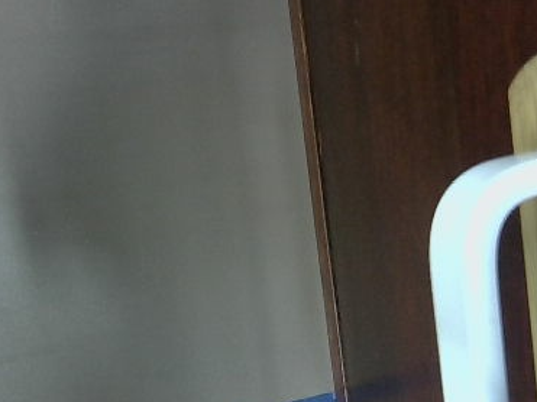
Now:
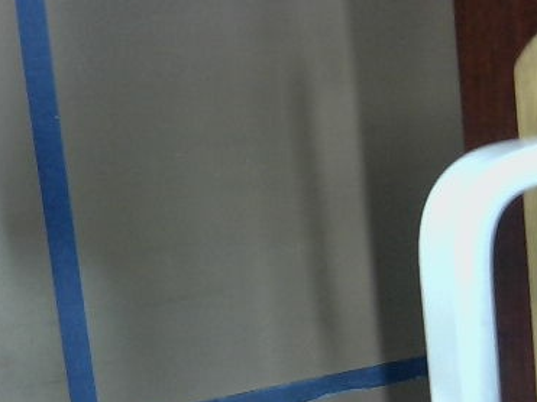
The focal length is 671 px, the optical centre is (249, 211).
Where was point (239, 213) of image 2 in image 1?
[63, 271]
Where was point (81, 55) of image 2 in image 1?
out of view
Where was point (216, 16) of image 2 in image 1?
[26, 73]
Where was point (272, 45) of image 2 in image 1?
[89, 99]
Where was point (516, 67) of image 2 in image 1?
moved
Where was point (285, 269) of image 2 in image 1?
[118, 326]
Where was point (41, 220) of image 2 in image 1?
out of view
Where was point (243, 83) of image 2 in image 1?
[60, 138]
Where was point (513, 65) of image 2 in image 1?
moved
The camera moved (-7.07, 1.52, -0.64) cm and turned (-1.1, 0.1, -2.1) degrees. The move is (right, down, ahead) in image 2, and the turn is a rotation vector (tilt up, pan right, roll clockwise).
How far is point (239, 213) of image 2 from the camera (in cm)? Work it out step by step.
In image 1: (63, 271)
Lens distortion: small
With the camera's turn undone = (63, 271) rotated by (1.1, -0.1, 2.1) degrees = (60, 251)
Disparity in x = 60 - 239 = -179 px
Pixels from centre = 60 - 249 = -189 px
Depth = (focal length * move right - pixels from centre * move ahead) / disparity = (671 * (-7.07) - (-189) * (-0.64)) / (-179) = (-4743.97 - 120.96) / (-179) = -4864.93 / (-179) = 27.2 cm
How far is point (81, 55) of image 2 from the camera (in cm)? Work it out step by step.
In image 1: out of view, so can't triangulate
Depth by eye ~ 24.9 cm
